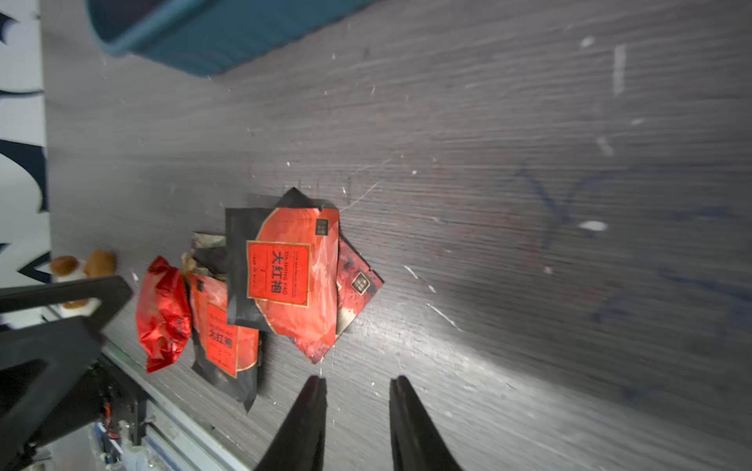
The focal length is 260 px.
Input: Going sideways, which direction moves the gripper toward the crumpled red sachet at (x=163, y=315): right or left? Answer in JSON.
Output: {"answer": "left"}
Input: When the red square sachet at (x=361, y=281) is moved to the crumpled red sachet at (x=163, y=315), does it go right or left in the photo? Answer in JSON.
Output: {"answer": "left"}
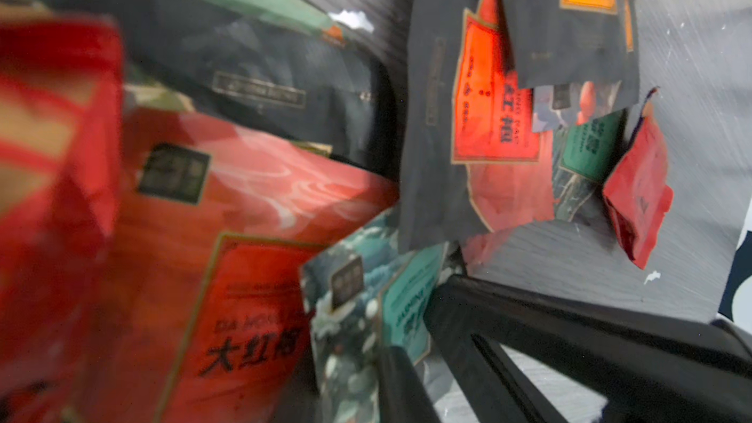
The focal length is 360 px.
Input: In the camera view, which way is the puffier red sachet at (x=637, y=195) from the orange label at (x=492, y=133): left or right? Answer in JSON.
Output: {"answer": "right"}
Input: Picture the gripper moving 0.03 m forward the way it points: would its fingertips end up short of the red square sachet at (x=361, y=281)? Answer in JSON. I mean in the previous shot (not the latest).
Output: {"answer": true}
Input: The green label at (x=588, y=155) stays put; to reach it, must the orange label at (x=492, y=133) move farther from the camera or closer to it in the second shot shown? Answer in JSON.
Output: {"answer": "farther"}
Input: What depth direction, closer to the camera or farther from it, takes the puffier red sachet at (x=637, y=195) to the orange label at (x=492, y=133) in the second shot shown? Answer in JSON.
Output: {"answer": "closer"}
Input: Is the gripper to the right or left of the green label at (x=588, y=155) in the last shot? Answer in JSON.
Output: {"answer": "left"}
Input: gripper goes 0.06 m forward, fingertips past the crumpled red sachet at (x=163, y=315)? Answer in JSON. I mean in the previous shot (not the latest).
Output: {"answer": false}
